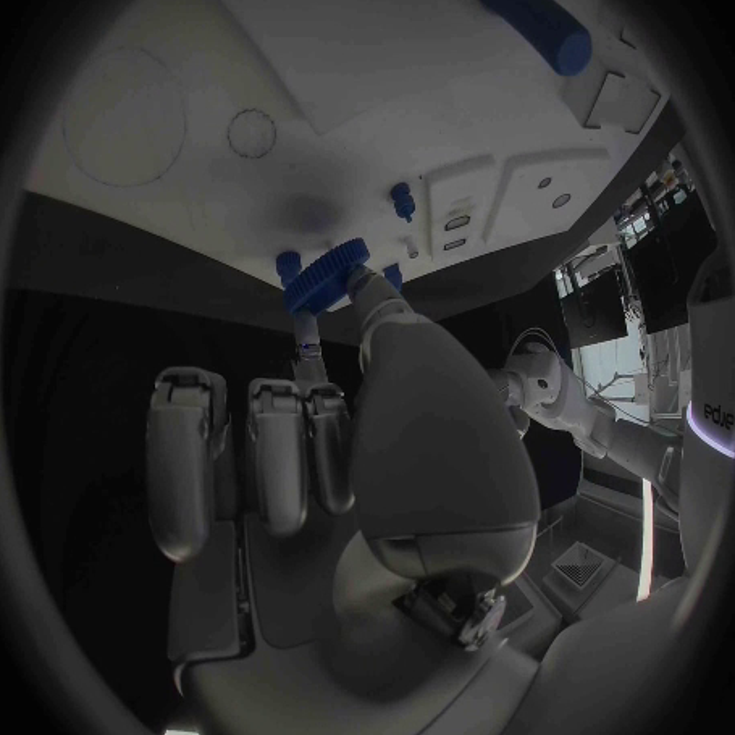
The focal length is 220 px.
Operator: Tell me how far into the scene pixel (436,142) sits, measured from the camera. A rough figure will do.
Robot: Pixel (436,142) is at a depth of 4 in.
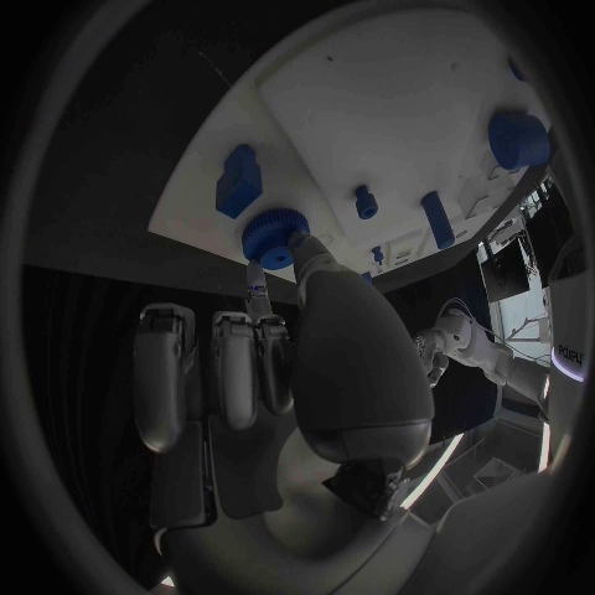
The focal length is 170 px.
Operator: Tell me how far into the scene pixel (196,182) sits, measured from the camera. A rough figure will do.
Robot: Pixel (196,182) is at a depth of 3 in.
